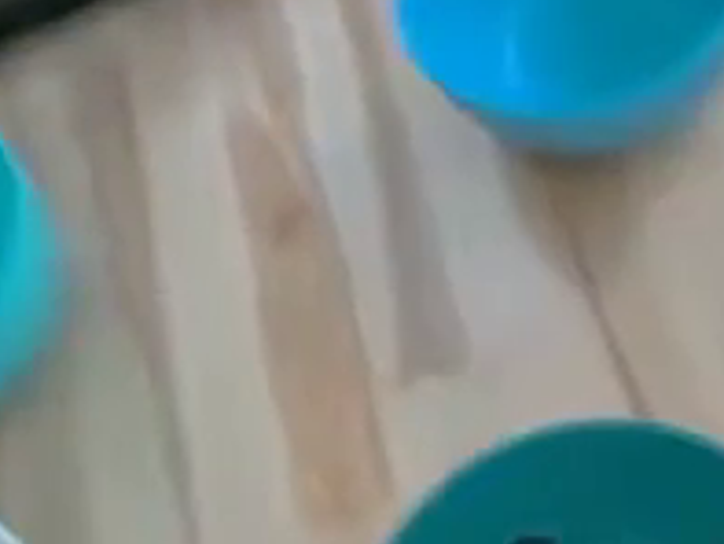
Of pixel [34, 5] and pixel [523, 453], which lies nearer to the camera?
Pixel [523, 453].

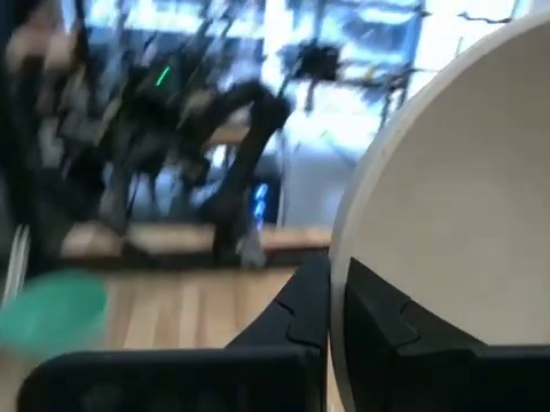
Of pixel [24, 339] and pixel [262, 190], which lies nearer to the camera?
Pixel [24, 339].

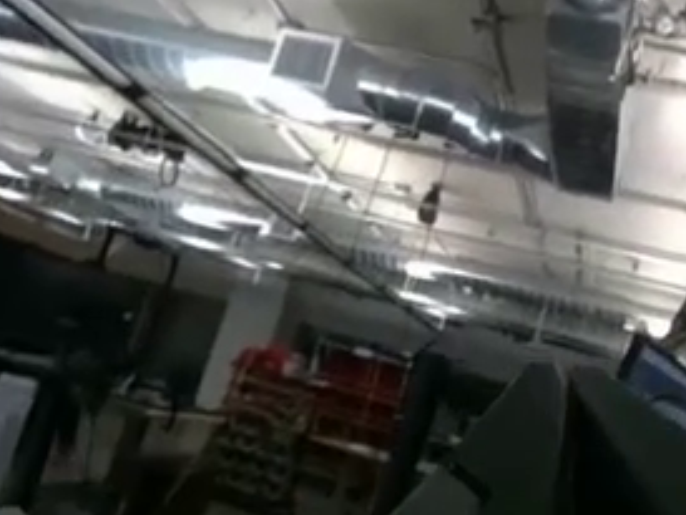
Of pixel [159, 327] and pixel [463, 109], which lies nearer to the camera?
Pixel [463, 109].

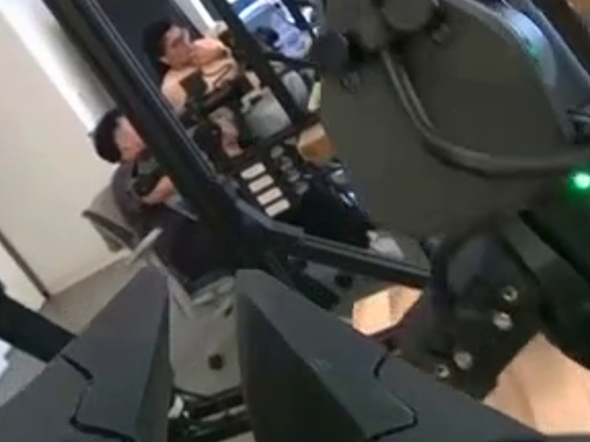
Of pixel [56, 241] and pixel [554, 130], which lies nearer to the camera?
Pixel [554, 130].

